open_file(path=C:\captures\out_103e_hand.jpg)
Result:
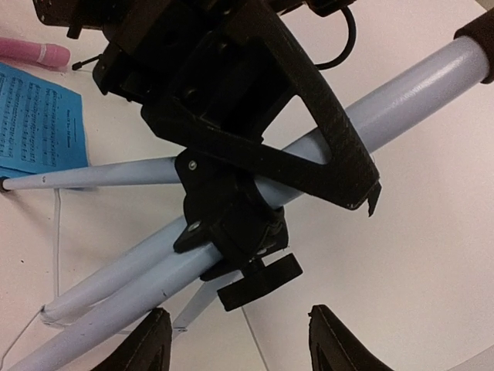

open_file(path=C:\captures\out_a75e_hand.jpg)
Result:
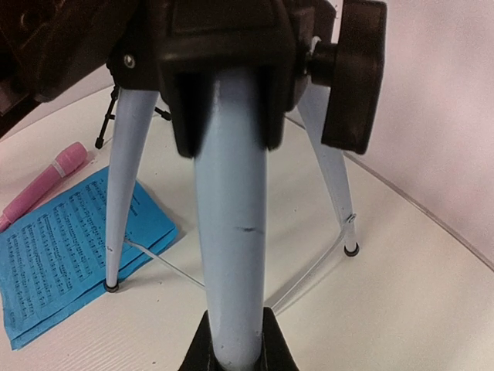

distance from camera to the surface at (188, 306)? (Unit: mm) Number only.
280
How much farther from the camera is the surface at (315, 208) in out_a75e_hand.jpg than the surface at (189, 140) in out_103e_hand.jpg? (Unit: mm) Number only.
284
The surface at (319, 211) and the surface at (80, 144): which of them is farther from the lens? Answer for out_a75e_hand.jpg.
surface at (80, 144)
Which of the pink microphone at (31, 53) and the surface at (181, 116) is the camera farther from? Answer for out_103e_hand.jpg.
pink microphone at (31, 53)
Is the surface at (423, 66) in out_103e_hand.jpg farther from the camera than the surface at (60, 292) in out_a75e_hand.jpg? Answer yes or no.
no
